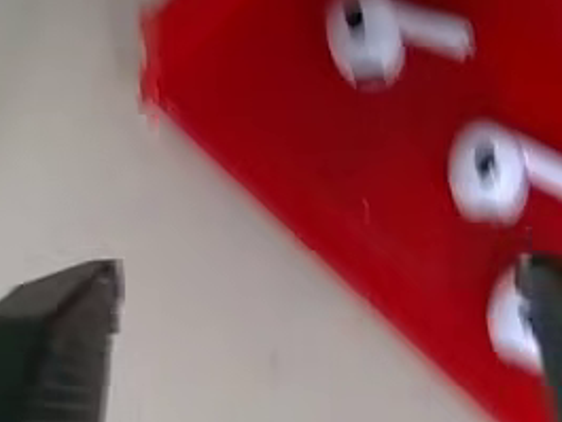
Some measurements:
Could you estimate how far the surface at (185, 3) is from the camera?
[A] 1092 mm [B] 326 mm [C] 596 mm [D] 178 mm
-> [D]
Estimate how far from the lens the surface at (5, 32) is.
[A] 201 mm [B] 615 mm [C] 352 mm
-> [A]
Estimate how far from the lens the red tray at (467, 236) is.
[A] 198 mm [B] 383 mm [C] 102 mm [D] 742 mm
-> [A]
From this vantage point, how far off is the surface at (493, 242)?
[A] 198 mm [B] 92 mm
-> [A]
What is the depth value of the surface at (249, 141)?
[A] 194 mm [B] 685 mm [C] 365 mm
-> [A]
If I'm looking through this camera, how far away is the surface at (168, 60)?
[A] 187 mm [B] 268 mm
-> [A]
